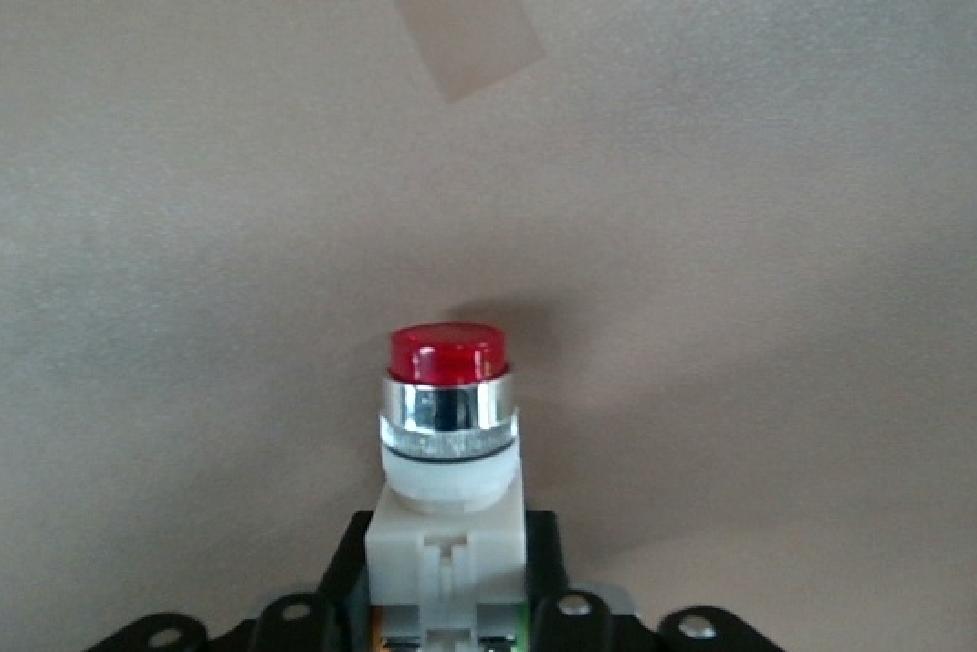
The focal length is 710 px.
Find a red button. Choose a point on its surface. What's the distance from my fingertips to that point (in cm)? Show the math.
Where the fingertips would meet: pixel (454, 553), depth ~ 16.4 cm
Red button: pixel (433, 355), depth ~ 13.5 cm
Ahead = object depth - fingertip depth = 13.5 - 16.4 = -2.9 cm
Right of the fingertips ~ -0.2 cm
Down from the fingertips ~ -4.9 cm
Distance = sqrt(ahead**2 + right**2 + down**2) = sqrt((-2.9)**2 + (-0.2)**2 + (-4.9)**2) = 5.7 cm
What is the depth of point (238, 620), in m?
0.173
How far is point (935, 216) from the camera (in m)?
0.155
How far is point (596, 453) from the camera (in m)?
0.165
